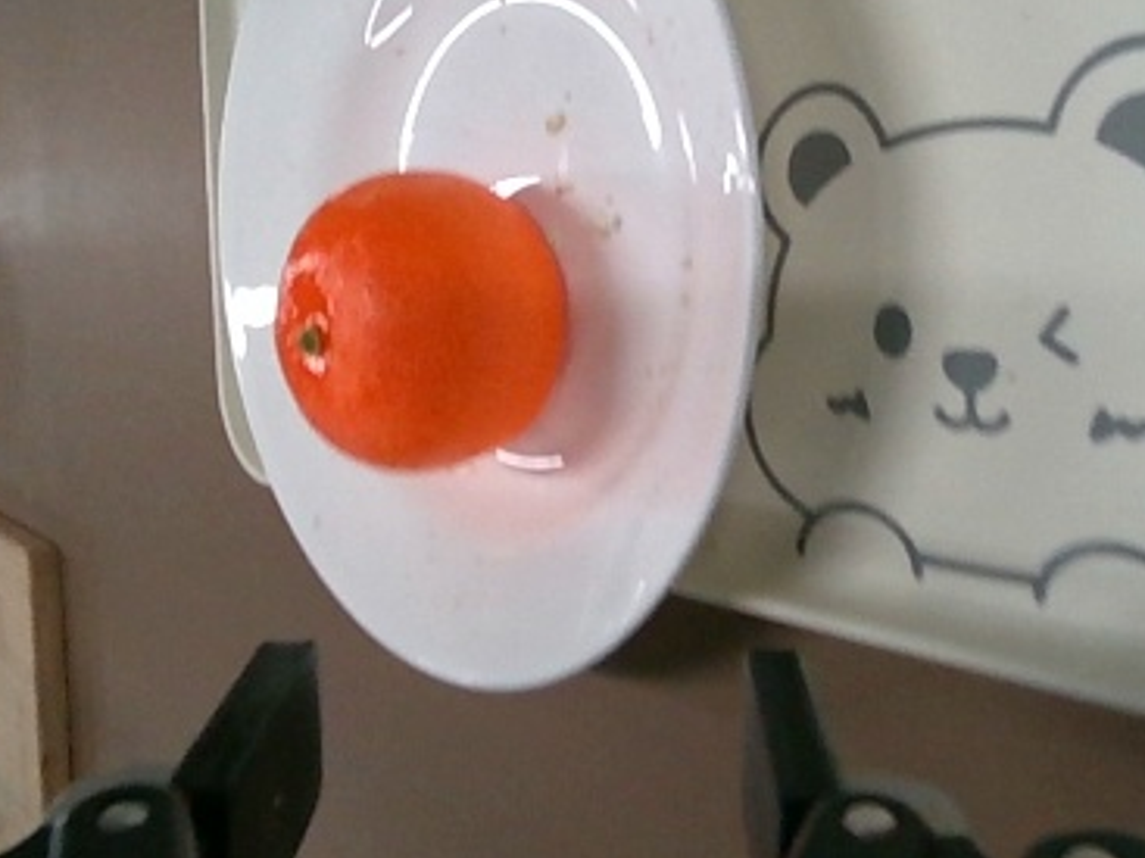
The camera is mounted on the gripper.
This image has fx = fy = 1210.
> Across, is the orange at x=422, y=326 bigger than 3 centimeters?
Yes
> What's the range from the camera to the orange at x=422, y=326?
0.261 meters from the camera.
